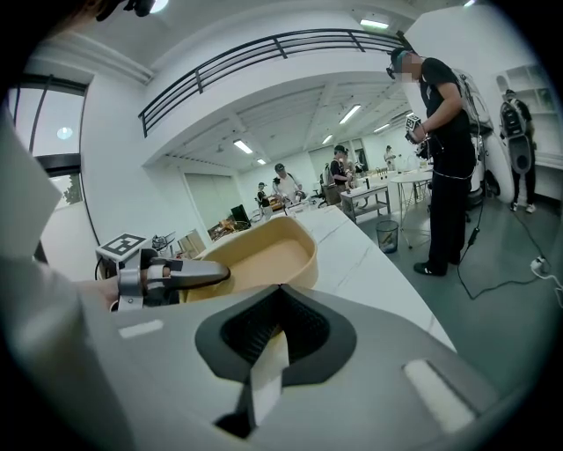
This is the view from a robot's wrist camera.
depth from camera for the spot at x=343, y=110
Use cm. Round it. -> 307 cm
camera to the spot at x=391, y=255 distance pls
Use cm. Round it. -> 110 cm
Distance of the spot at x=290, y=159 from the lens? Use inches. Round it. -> 198 in
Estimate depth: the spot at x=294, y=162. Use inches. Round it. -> 198 in
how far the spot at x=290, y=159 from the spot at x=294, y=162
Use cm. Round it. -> 18 cm
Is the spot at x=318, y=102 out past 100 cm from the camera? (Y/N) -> Y
